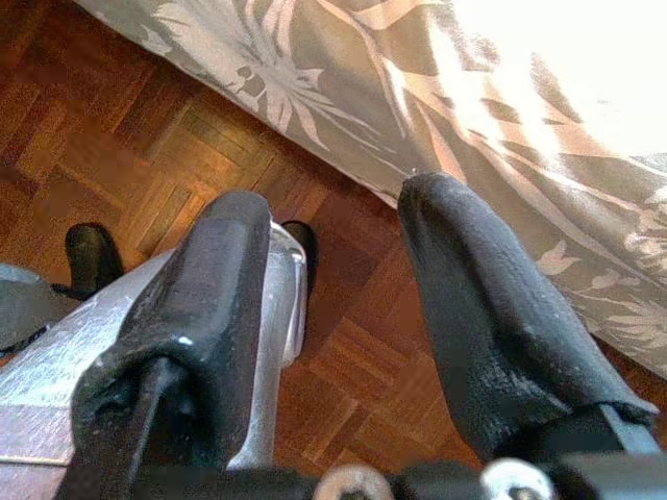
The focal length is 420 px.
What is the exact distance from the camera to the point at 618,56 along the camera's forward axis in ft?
0.735

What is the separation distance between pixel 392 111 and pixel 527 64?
8.3 centimetres

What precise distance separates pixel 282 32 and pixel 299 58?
0.063 ft

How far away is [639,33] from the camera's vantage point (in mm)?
222

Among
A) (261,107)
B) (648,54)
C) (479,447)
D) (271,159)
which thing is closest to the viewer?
(479,447)

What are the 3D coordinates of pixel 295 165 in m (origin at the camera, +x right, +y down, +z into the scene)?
(-0.057, -0.126, 0.658)

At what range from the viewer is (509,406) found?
0.062m

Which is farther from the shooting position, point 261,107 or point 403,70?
point 261,107

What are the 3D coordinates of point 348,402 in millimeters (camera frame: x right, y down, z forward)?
(30, 269, 708)

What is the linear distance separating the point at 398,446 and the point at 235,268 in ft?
2.449

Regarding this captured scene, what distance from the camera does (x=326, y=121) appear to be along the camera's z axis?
35.8 centimetres

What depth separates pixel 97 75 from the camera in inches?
25.79

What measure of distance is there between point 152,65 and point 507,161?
0.597 metres

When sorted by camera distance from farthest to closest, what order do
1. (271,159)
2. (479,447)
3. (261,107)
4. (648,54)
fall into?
(271,159)
(261,107)
(648,54)
(479,447)

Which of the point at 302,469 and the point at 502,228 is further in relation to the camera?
the point at 302,469

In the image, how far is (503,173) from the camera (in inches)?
10.46

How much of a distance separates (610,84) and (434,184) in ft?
0.686

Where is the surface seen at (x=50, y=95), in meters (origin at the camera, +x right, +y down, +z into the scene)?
(-0.449, -0.240, 0.662)

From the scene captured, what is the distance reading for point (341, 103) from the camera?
304 mm

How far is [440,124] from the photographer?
262 millimetres

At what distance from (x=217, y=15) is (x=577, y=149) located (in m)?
0.252

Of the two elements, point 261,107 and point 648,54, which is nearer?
point 648,54

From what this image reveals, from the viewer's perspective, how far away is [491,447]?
0.066 metres
